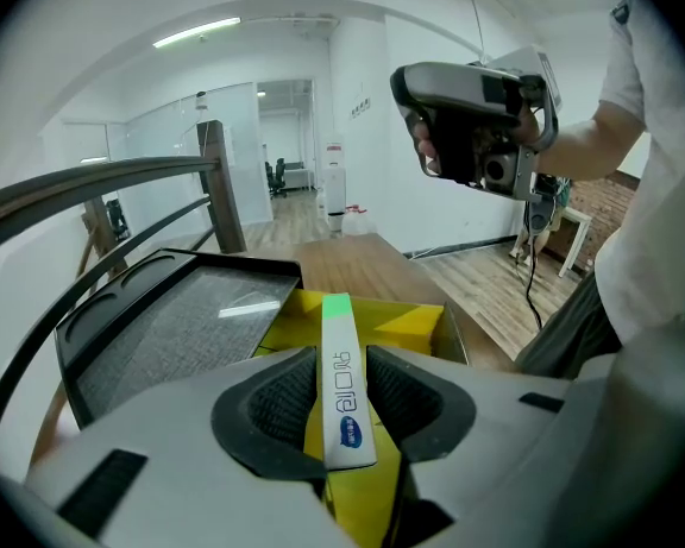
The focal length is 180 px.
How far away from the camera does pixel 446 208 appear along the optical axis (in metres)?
1.746

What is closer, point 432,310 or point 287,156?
point 432,310

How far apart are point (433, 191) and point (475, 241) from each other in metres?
1.165

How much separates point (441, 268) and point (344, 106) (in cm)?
260.5

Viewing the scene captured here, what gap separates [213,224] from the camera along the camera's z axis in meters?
1.000

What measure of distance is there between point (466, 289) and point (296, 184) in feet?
17.728

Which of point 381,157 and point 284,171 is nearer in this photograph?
point 381,157

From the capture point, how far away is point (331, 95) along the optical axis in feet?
7.729

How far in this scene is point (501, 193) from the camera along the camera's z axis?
13.8cm

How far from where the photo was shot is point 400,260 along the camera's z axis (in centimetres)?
35.9

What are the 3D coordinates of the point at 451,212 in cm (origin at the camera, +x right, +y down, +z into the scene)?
(124.3, -69.2, 179.1)

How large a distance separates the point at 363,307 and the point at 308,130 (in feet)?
19.170

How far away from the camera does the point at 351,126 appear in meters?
1.924

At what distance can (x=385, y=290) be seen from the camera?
0.952ft

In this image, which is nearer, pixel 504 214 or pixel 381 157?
pixel 381 157

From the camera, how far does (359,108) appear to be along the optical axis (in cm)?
157.9

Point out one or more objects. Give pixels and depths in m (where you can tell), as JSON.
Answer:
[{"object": "bandage box", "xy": [341, 386]}, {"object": "yellow open box", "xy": [409, 323], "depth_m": 0.203}]

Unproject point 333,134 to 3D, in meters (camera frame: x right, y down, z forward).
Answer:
(-0.135, -2.125, 2.291)
